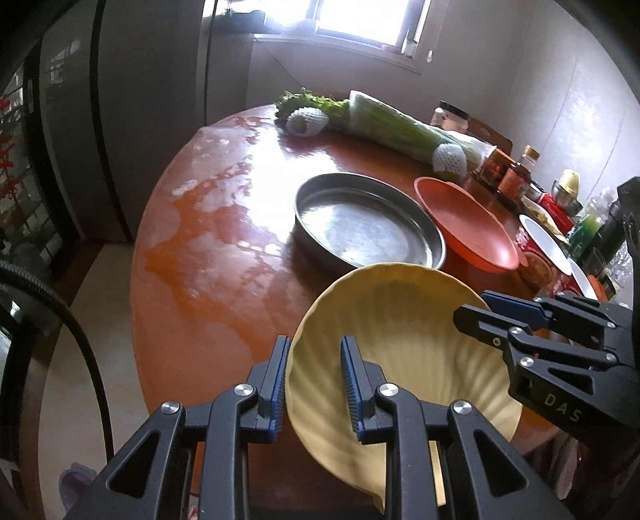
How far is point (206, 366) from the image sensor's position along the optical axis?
0.381 ft

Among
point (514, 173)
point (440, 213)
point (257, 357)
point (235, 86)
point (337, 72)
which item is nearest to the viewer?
point (257, 357)

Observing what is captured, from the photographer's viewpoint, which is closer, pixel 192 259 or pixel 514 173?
pixel 192 259

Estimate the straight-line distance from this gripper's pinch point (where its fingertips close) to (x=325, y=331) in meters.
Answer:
0.010

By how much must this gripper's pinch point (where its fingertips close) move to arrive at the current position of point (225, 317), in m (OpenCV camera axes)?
(-0.055, -0.012, 0.006)

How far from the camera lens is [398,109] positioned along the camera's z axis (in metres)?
1.099

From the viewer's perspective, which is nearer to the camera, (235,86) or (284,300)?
(284,300)

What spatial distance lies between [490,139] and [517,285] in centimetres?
134.2

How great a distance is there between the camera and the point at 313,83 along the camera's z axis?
100.3cm

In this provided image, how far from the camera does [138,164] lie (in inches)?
27.27

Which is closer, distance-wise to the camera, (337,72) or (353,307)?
(353,307)

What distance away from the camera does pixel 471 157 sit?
0.357 m

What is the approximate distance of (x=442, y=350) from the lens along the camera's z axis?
14.6cm

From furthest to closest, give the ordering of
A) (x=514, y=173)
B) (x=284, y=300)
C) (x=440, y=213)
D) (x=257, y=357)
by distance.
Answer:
(x=514, y=173) > (x=440, y=213) > (x=284, y=300) > (x=257, y=357)

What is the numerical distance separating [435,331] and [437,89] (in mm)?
1520

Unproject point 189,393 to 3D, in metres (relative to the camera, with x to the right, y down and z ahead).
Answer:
(-0.066, 0.059, 0.105)

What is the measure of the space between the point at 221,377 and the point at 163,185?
0.209 m

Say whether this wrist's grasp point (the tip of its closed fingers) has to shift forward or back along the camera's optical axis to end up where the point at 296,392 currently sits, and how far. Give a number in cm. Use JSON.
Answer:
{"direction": "back", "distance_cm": 3.3}

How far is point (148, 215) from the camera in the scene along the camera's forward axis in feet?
0.582

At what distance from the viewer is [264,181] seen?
23.7 cm

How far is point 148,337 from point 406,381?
0.156 metres

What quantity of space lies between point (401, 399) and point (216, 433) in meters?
0.060

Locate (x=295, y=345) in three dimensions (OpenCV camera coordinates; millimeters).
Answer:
(-10, 29, 107)

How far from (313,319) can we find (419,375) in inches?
3.04

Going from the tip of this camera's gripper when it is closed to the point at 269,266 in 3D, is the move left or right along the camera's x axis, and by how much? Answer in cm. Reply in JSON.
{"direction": "left", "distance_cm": 3.3}

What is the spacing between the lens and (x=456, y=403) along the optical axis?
0.068 m

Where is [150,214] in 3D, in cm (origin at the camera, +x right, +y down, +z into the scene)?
(-15.0, -5.9, 17.8)
